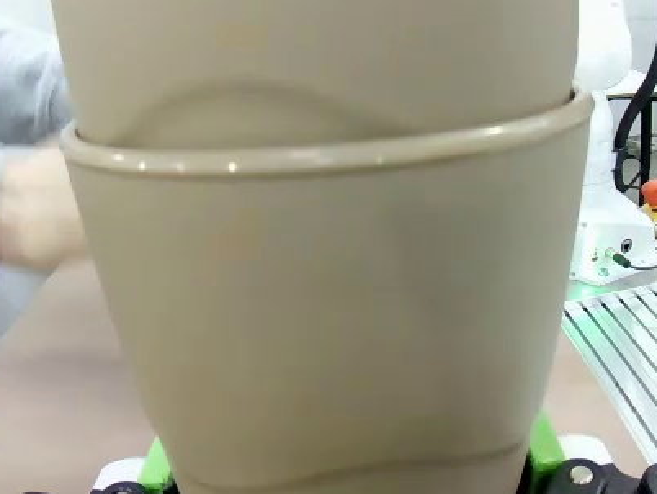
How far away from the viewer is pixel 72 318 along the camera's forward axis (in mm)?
652

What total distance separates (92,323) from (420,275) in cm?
64.2

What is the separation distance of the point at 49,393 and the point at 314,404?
53.3 cm

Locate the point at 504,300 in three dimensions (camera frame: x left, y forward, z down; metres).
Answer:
(-0.021, 0.070, 0.007)

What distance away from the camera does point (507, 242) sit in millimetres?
65

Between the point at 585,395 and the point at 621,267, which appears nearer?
the point at 585,395

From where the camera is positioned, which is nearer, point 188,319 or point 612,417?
point 188,319

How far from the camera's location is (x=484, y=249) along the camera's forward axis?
0.210ft

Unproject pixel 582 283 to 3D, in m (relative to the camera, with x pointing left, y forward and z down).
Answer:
(-0.380, 0.831, 0.057)

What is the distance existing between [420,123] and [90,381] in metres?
0.549

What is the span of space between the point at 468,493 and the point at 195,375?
0.047 meters

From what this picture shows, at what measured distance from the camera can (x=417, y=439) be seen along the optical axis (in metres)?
0.076

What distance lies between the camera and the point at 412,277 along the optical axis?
2.49 inches

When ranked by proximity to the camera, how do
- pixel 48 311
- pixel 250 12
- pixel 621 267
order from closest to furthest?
pixel 250 12 < pixel 48 311 < pixel 621 267

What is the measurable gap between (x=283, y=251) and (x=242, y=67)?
0.019 m

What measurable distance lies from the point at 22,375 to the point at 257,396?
57.7cm

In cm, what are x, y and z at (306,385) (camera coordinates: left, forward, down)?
(0.3, 6.9, 1.7)

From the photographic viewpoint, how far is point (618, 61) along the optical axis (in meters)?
0.661

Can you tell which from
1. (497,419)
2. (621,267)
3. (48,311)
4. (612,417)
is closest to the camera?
(497,419)

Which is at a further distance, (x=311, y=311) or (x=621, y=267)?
(x=621, y=267)

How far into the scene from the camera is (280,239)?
0.196 feet

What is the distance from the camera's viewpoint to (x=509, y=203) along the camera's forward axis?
2.46 inches

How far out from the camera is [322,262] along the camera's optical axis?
6.1 centimetres
